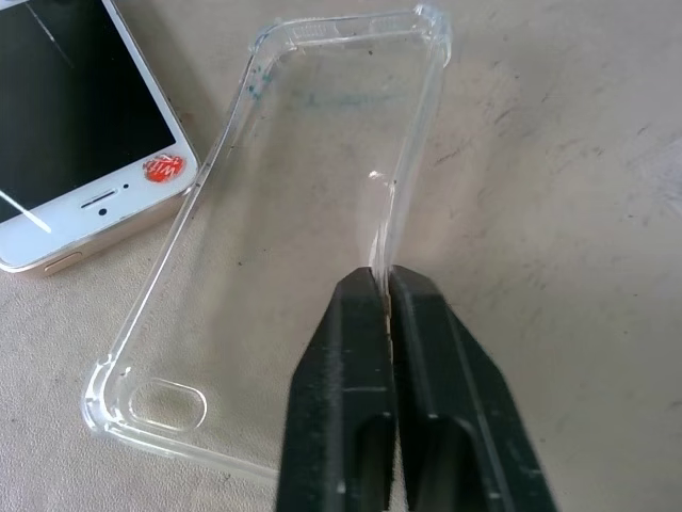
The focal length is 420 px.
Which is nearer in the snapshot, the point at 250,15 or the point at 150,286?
the point at 150,286

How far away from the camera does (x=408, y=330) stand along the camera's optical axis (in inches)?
3.08

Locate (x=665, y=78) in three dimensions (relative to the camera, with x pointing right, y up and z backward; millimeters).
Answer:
(96, 53, -123)

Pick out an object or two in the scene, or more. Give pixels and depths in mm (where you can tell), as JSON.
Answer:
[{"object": "phone", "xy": [75, 117]}, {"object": "case", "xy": [289, 224], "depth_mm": 110}]

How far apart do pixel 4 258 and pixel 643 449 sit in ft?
0.510

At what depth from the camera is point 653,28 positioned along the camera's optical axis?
131 millimetres

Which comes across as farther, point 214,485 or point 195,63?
point 195,63

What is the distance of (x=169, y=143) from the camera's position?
0.115m

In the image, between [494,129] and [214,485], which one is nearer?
[214,485]

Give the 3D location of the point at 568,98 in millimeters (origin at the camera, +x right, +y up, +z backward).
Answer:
(66, 46, -121)

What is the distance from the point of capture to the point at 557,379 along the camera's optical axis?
0.092m

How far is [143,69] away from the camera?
0.127 metres

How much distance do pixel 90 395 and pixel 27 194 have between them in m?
0.057

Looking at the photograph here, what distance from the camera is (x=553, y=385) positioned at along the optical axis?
0.091m

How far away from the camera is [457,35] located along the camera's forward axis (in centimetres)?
13.1

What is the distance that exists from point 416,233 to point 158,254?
2.64 inches

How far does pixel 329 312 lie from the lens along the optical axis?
91mm
